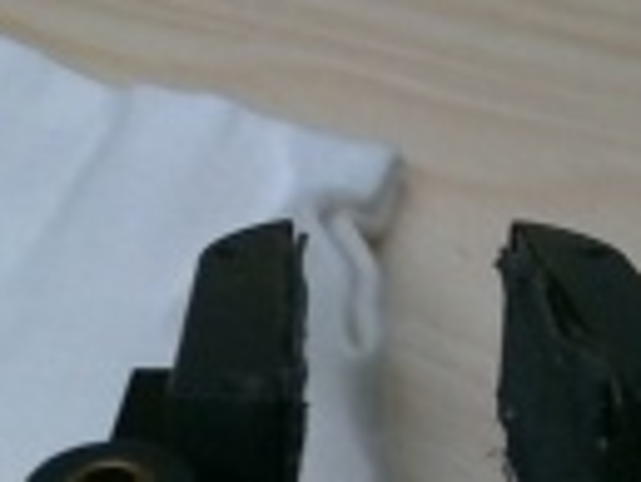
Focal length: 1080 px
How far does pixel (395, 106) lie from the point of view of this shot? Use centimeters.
roughly 19.6 centimeters
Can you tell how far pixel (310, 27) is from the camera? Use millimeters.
roughly 211 millimeters
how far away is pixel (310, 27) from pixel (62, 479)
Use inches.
roughly 6.0 inches
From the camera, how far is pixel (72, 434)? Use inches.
roughly 6.6 inches
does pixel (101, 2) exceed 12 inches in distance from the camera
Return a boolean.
false
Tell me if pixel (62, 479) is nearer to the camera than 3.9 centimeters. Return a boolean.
false
